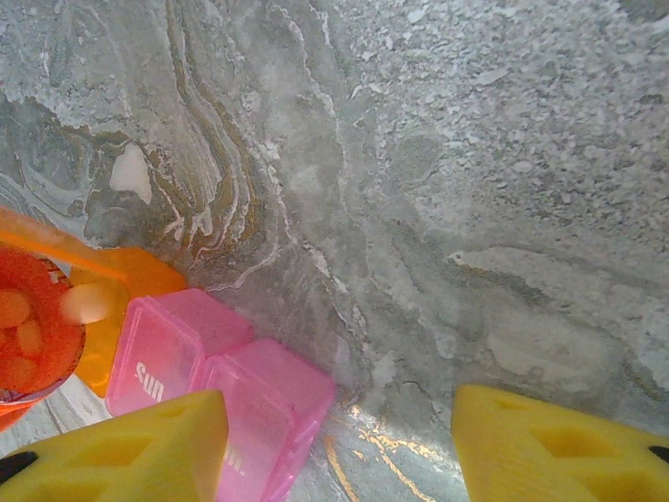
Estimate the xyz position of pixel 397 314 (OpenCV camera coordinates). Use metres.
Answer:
(0.015, 0.015, 0.100)

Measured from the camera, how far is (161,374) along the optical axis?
105 mm

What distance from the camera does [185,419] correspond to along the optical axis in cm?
7.5

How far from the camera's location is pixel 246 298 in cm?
12.0

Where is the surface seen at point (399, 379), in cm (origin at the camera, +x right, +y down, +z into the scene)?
(1.6, 3.2, 10.1)

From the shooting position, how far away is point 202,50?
121mm

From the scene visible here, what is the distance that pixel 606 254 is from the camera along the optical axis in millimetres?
80

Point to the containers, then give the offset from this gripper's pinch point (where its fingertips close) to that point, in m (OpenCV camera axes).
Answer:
(210, 378), offset (-0.031, -0.005, 0.005)

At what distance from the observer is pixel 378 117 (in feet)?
0.32

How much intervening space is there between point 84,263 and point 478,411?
0.09 m

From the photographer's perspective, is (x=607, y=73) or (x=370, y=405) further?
(x=370, y=405)

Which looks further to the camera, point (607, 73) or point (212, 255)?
point (212, 255)

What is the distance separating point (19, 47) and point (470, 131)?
0.18m

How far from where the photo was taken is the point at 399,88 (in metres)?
0.10

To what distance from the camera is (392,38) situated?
95 millimetres

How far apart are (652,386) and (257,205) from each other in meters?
0.10

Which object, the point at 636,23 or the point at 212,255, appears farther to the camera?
the point at 212,255

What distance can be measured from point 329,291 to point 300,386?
0.03 meters
